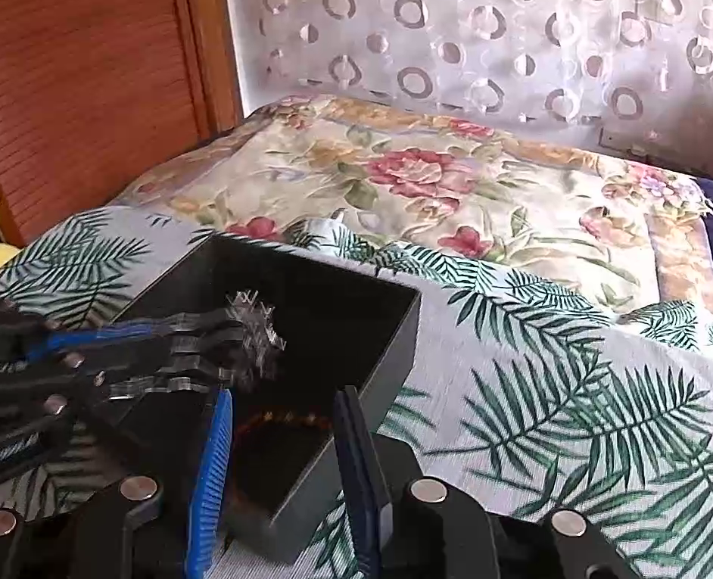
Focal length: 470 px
Operator: Give me the depth of the leaf-print cover located at (x=626, y=457). Report lengths in inches. A rough figure will do. Don't use digits.
Robot: Eight inches.
Operator: In this image, which is closer: the spot at pixel (x=289, y=265) or the spot at pixel (x=341, y=199)?
Robot: The spot at pixel (x=289, y=265).
Operator: Say whether the spot at pixel (x=540, y=205) is located less than 20 inches from the camera that shot this. (Y/N)
Robot: N.
